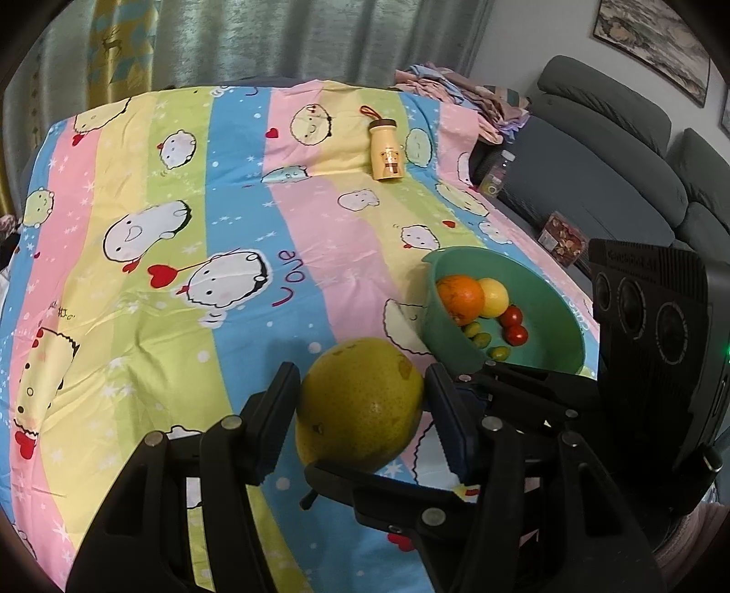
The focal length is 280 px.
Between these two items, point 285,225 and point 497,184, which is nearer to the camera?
point 285,225

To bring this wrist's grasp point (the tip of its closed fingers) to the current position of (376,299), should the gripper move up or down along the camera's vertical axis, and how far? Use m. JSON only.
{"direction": "up", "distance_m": 0.034}

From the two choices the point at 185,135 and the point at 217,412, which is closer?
the point at 217,412

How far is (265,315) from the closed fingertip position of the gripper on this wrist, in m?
0.165

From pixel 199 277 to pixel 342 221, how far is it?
0.763 feet

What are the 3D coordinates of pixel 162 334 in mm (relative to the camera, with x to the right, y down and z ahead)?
(-198, 35, 217)

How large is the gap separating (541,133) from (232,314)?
993mm

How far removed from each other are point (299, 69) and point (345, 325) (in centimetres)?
98.5

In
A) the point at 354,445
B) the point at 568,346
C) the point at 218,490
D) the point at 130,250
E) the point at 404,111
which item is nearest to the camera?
the point at 218,490

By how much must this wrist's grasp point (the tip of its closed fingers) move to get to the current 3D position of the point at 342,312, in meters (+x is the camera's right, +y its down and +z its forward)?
(-0.025, -0.020, 0.166)

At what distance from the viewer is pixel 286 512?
0.540 ft

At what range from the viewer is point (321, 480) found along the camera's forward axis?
82mm

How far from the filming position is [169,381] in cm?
20.4

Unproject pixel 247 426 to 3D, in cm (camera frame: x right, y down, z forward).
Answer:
(-3.6, 3.9, 7.3)

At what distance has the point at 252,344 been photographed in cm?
25.2

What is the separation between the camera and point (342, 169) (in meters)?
0.585

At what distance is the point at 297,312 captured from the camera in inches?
10.92

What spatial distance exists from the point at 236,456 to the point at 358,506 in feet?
0.131

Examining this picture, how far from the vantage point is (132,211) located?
35.8 centimetres

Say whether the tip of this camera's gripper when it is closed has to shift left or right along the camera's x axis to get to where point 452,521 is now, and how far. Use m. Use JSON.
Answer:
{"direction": "right", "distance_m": 0.024}

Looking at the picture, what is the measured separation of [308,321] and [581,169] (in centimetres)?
87.5

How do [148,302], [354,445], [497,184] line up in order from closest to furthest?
1. [354,445]
2. [148,302]
3. [497,184]

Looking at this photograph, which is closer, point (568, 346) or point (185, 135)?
point (568, 346)

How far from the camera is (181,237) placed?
1.090 ft

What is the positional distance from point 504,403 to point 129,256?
0.459 metres

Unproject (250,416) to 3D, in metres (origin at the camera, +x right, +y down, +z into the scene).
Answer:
(-0.037, 0.038, 0.079)

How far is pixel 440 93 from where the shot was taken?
630mm
